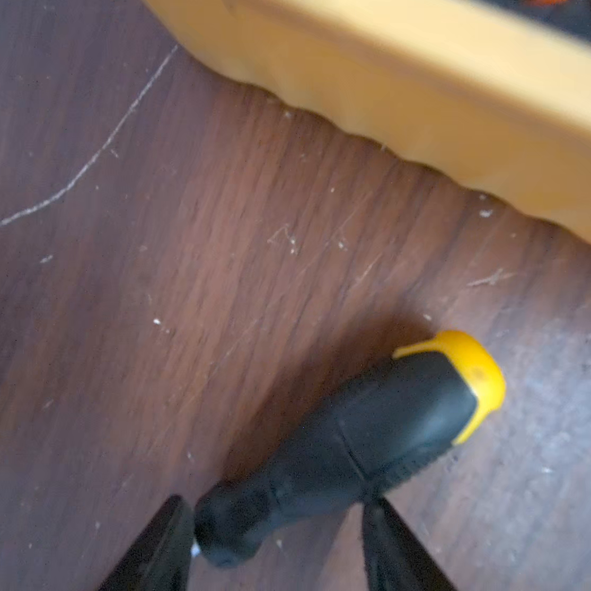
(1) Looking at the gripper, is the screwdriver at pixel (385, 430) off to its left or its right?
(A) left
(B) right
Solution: B
